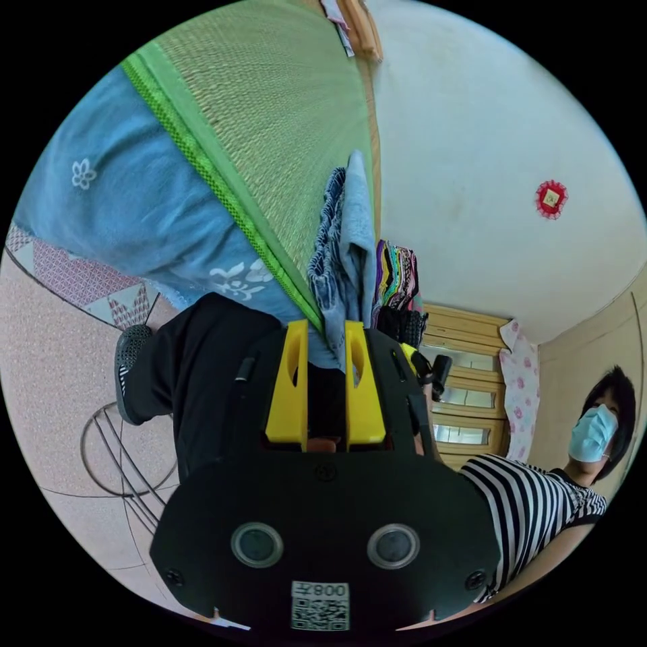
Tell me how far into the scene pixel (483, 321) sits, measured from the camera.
approximately 164.2 centimetres
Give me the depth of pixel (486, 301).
approximately 149.8 centimetres
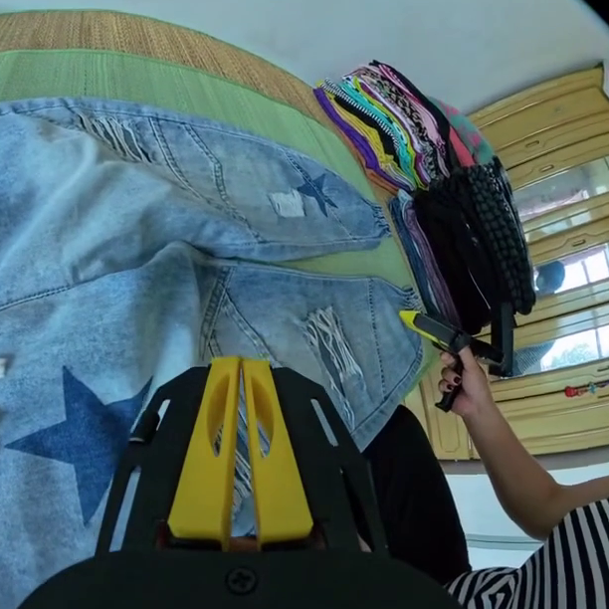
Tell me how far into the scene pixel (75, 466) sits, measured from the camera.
approximately 11.9 centimetres
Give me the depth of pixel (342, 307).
approximately 43.0 centimetres
